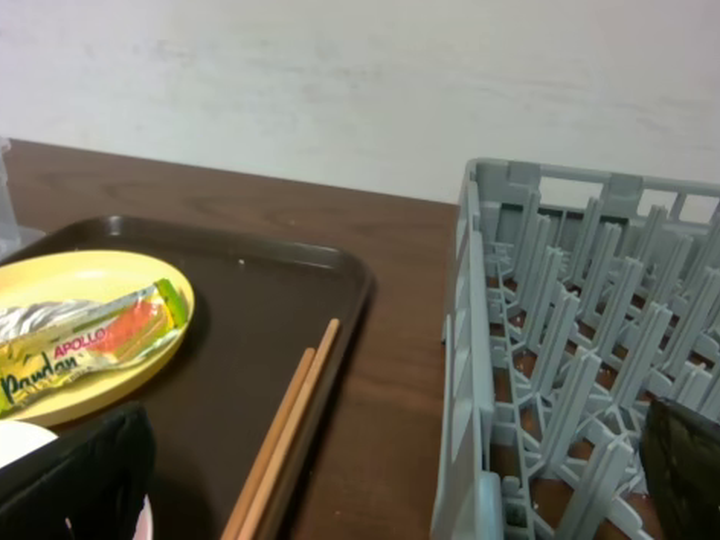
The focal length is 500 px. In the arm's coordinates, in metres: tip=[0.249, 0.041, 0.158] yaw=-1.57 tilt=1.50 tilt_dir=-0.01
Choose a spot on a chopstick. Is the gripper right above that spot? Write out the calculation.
Chopstick: pixel (250, 504)
Going straight down, the gripper lands: below the image
Offset right in the image ≈ -0.062 m
Offset up in the image ≈ 0.095 m
Image right, in the arm's axes = (cos(yaw), sin(yaw)) = (cos(-1.57), sin(-1.57)) = (0.001, -1.000)
Image up, in the arm's axes = (-sin(yaw), cos(yaw)) = (1.000, 0.001)
Move = offset right · image right + offset up · image up = -0.062 · (0.001, -1.000) + 0.095 · (1.000, 0.001) = (0.095, 0.062) m
Target = tip + move = (0.249, 0.041) + (0.095, 0.062) = (0.344, 0.103) m
Length of the move = √(0.095² + 0.062²) = 0.113 m
Lined up (within 0.02 m)? 0.113 ≥ 0.02, so no
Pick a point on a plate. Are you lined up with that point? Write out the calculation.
Plate: pixel (98, 275)
Going straight down, the gripper lands: below the image
Offset right in the image ≈ -0.230 m
Offset up in the image ≈ 0.279 m
Image right, in the arm's axes = (cos(yaw), sin(yaw)) = (cos(-1.57), sin(-1.57)) = (0.001, -1.000)
Image up, in the arm's axes = (-sin(yaw), cos(yaw)) = (1.000, 0.001)
Move = offset right · image right + offset up · image up = -0.230 · (0.001, -1.000) + 0.279 · (1.000, 0.001) = (0.279, 0.230) m
Target = tip + move = (0.249, 0.041) + (0.279, 0.230) = (0.528, 0.271) m
Length of the move = √(0.279² + 0.230²) = 0.362 m
Lined up (within 0.02 m)? 0.362 ≥ 0.02, so no
